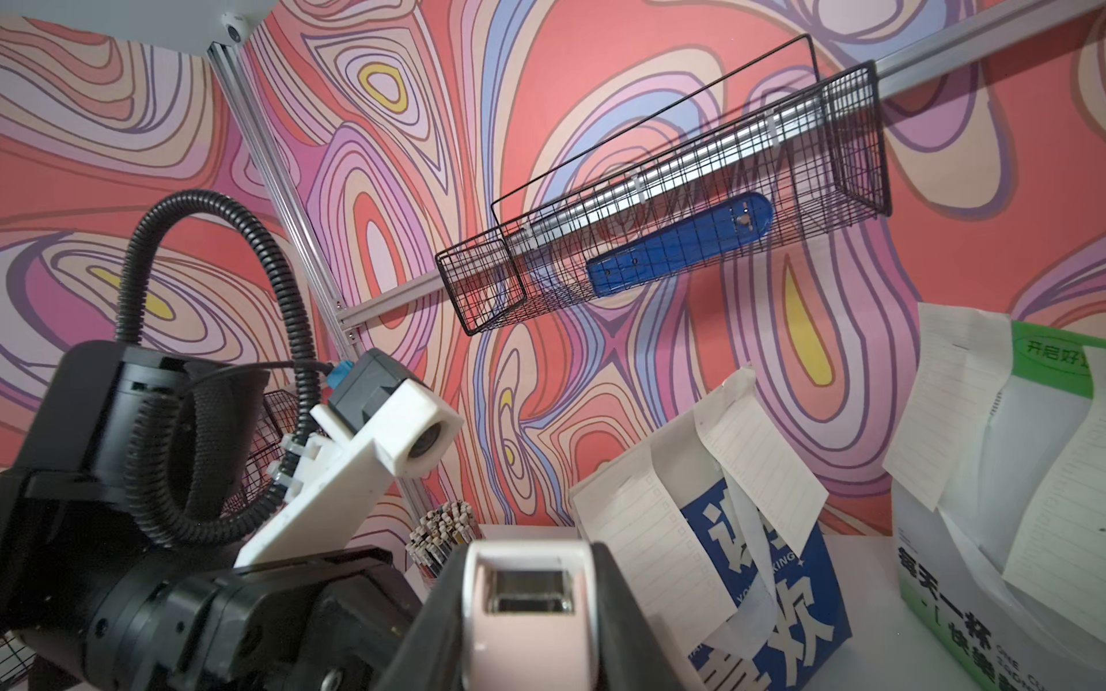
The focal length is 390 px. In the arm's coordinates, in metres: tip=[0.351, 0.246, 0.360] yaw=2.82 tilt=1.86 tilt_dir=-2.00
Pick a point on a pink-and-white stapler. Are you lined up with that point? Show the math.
Pink-and-white stapler: at (526, 628)
Going straight down, the gripper lands at: (537, 565)
Offset right in the picture: about -0.003 m
Offset up in the picture: about -0.015 m
Picture right, in the arm's axes = (cos(yaw), sin(yaw)) = (cos(2.82), sin(2.82)) = (-0.949, 0.316)
Picture up, in the arm's axes = (-sin(yaw), cos(yaw)) = (-0.316, -0.949)
Move = offset right * picture right + offset up * picture up = -0.003 * (-0.949, 0.316) + (-0.015) * (-0.316, -0.949) = (0.008, 0.013) m
New position = tip + move = (0.351, 0.246) + (0.008, 0.013) = (0.359, 0.259) m
Distance to move = sqrt(0.008^2 + 0.013^2) = 0.015 m
Lined up (within 0.02 m)? 0.015 < 0.02, so yes
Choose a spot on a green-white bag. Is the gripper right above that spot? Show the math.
Green-white bag: at (958, 574)
Going straight down, the gripper lands at: (537, 565)
Offset right in the picture: about 0.254 m
Offset up in the picture: about 0.178 m, after correcting for the viewing angle (in raw pixels, the point is below the landing spot)
Picture right, in the arm's axes = (cos(yaw), sin(yaw)) = (cos(2.82), sin(2.82)) = (-0.949, 0.316)
Picture up, in the arm's axes = (-sin(yaw), cos(yaw)) = (-0.316, -0.949)
Move = offset right * picture right + offset up * picture up = 0.254 * (-0.949, 0.316) + 0.178 * (-0.316, -0.949) = (-0.297, -0.089) m
New position = tip + move = (0.351, 0.246) + (-0.297, -0.089) = (0.054, 0.157) m
Distance to move = sqrt((-0.297)^2 + (-0.089)^2) = 0.310 m
Lined up (within 0.02 m)? 0.310 >= 0.02, so no
